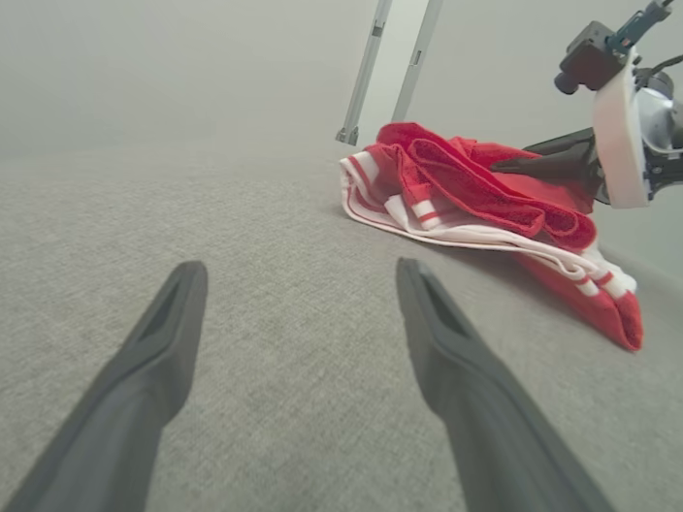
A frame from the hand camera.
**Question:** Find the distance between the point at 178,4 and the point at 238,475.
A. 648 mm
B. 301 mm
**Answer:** A

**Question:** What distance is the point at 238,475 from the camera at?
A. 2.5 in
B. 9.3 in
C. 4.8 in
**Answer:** C

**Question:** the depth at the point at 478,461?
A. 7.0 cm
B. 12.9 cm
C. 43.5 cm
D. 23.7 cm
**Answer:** A

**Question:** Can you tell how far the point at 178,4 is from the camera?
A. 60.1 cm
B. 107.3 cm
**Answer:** A

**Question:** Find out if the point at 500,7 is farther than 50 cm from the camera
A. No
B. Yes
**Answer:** B

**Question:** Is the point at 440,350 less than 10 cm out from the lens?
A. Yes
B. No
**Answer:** A

